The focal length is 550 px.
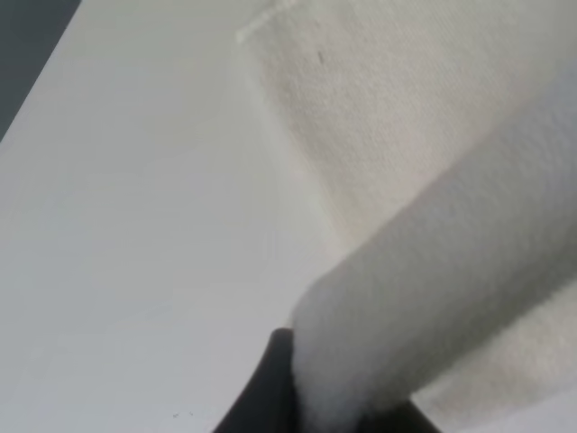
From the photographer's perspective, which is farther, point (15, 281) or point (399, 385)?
point (15, 281)

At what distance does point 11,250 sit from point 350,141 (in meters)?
0.198

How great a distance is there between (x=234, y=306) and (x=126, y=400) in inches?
2.92

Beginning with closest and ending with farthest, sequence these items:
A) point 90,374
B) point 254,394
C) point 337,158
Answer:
point 254,394
point 337,158
point 90,374

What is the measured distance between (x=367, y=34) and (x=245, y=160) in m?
0.073

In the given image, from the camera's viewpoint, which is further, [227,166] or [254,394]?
[227,166]

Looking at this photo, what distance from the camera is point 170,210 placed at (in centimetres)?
25.8

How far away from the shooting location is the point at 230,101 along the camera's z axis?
24.9 cm

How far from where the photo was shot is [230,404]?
0.240 meters

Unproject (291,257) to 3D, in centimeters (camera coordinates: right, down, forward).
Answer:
(-0.1, 1.6, 23.2)

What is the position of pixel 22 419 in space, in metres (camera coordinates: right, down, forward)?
(-0.142, 0.104, 0.288)

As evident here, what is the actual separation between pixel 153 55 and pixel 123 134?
4.1cm

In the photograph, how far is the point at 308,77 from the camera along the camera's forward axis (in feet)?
0.758

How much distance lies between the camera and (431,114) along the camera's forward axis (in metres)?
0.210

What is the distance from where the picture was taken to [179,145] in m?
0.259

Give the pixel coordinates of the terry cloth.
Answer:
(424, 297)

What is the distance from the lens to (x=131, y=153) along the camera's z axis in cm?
27.0

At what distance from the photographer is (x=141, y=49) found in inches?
10.68
